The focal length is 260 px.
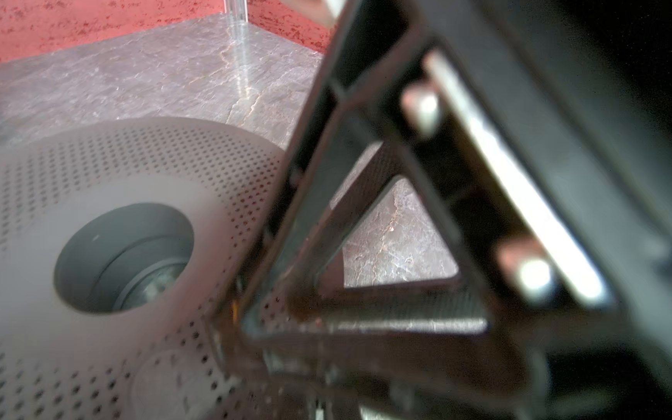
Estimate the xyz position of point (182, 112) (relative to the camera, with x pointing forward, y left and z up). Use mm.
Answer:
(290, 179, 106)

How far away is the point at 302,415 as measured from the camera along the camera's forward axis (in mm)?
63

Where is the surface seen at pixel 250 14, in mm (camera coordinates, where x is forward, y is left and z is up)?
(563, 192, 407)

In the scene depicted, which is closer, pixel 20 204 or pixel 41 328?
pixel 41 328

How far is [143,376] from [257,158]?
4.57 inches

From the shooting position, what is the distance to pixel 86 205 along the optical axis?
0.123m

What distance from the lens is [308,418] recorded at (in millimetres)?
62

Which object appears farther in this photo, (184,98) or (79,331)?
(184,98)

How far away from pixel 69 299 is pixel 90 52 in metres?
0.412

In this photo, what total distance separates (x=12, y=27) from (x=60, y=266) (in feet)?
1.428

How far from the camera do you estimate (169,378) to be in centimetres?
8.8

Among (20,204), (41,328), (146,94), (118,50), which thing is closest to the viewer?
(41,328)

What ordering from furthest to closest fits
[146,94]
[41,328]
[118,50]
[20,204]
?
1. [118,50]
2. [146,94]
3. [20,204]
4. [41,328]

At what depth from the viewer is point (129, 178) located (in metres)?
0.138

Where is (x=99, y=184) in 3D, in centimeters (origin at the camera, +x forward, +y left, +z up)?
(13.2, 12.8, 1.3)

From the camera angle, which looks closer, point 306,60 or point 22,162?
point 22,162

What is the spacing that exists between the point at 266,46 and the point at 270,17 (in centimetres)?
15.9

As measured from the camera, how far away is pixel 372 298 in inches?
3.53

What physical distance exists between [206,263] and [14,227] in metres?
0.089

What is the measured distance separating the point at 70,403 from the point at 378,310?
10.3 cm

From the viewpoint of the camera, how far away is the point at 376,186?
3.48 inches

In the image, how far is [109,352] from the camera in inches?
3.51

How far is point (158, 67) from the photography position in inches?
13.54
